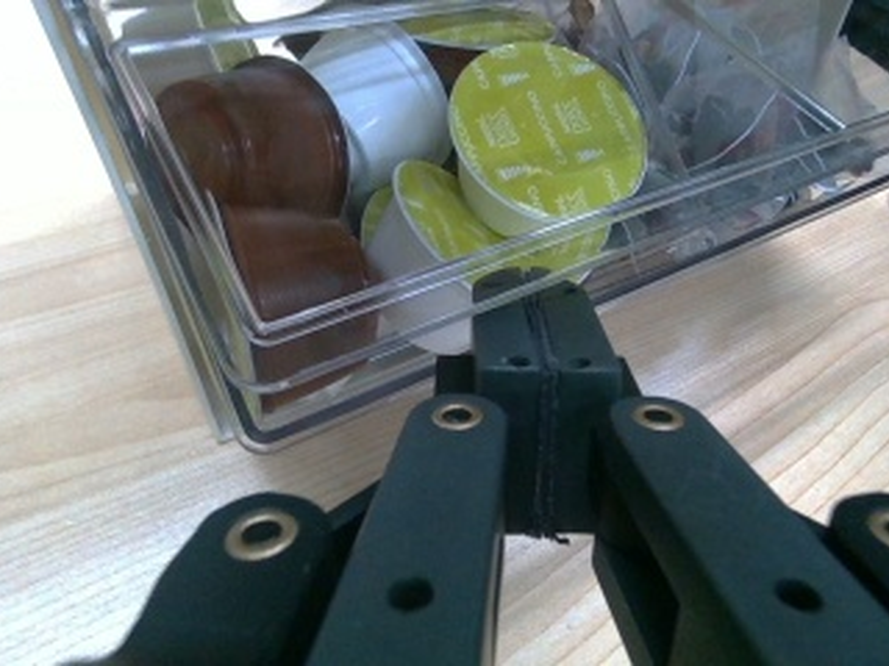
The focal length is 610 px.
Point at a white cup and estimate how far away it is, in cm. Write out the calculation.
Position in the image: (368, 62)
Endpoints: (343, 115), (436, 79)
Apparent span = √((436 − 343)² + (115 − 79)²) = 100 px
Real span ≈ 2.7 cm
Depth = focal length × real span / apparent span = 610 × 2.7 / 100 = 16.5 cm
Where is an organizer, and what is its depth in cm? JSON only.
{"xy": [801, 98], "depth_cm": 22.5}
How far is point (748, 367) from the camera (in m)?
0.24
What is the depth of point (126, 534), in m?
0.17
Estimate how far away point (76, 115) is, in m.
0.26
